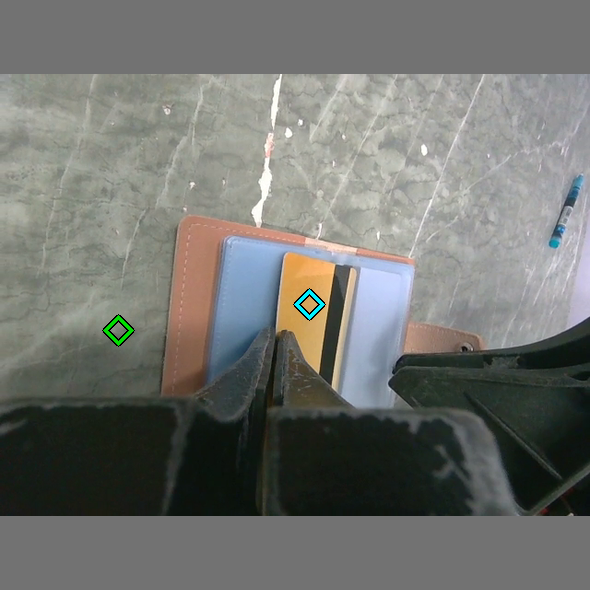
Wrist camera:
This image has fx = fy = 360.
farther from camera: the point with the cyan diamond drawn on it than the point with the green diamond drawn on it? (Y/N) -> Y.
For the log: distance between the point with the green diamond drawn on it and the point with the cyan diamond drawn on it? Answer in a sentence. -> A string stretched from the point with the green diamond drawn on it to the point with the cyan diamond drawn on it would measure 0.079 m.
